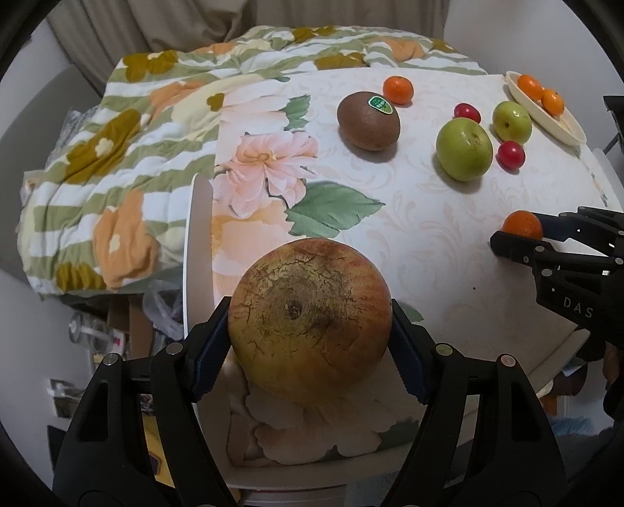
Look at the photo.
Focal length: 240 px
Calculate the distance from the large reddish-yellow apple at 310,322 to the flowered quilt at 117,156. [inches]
approx 31.9 inches
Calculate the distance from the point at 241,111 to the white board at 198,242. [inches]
approx 7.1 inches
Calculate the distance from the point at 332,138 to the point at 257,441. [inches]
approx 9.4 inches
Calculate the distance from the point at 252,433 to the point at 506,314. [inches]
approx 7.2 inches
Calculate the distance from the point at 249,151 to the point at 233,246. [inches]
approx 3.8 inches
